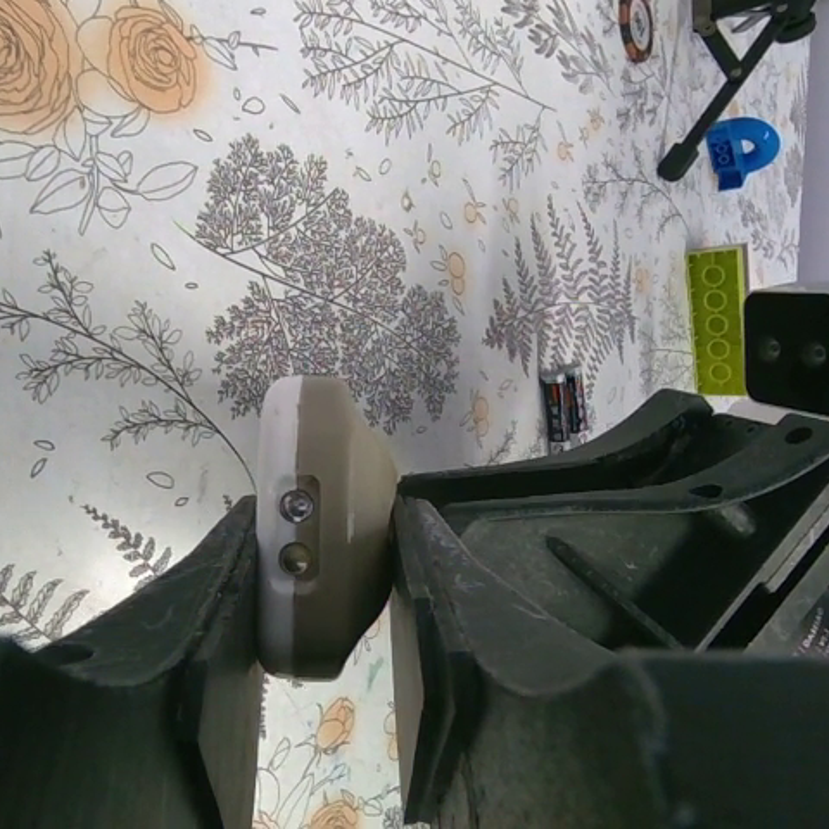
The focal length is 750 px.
Question: Using clock directions with 12 straight ahead, is the yellow-green bar nearer 3 o'clock or 9 o'clock for someone behind the camera facing the same way?
A. 3 o'clock B. 9 o'clock
Answer: A

Question: Relative to the remote control, does the yellow-green bar belong to the foreground or the background of the shot?
A. the background B. the foreground
Answer: A

Question: Moving the center of a region of interest from the yellow-green bar over to the remote control, is the horizontal move to the left or right?
A. left B. right
Answer: A

Question: To make 'the remote control is ___ the camera than the yellow-green bar' true, which would you put in the blank, closer to or farther from?
A. farther from B. closer to
Answer: B

